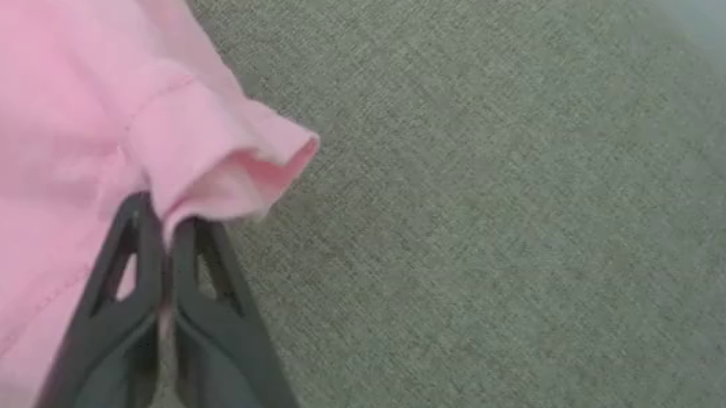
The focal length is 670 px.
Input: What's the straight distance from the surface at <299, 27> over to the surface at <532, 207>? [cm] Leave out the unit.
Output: 10.2
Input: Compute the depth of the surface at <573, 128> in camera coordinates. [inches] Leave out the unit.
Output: 10.9
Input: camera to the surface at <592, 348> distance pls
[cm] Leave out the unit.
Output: 25.6
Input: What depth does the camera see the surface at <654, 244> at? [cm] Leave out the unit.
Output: 28.0
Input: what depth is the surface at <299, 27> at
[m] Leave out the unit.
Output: 0.238
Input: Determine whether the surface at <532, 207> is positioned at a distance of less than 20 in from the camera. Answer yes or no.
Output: yes
